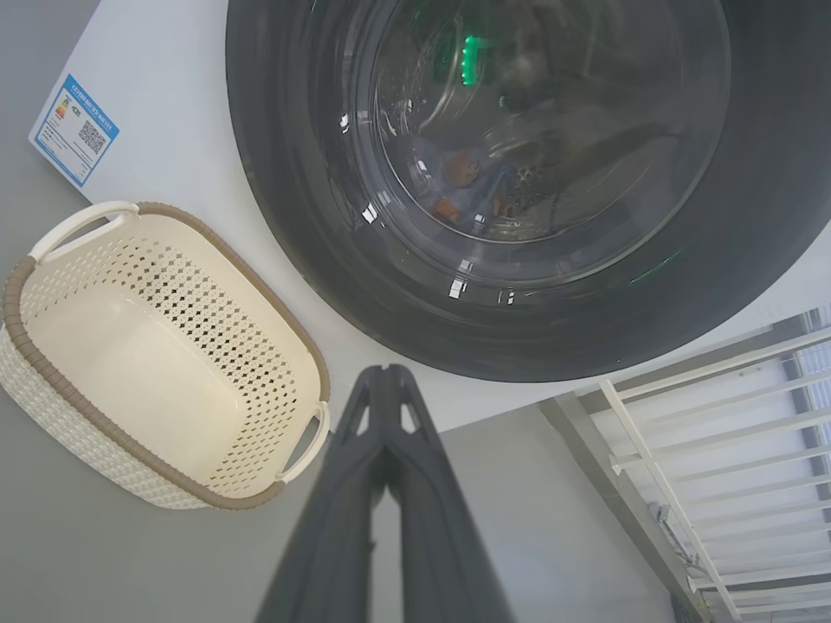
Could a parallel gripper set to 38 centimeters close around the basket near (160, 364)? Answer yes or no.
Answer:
Yes
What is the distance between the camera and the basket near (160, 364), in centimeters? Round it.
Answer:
48 centimeters
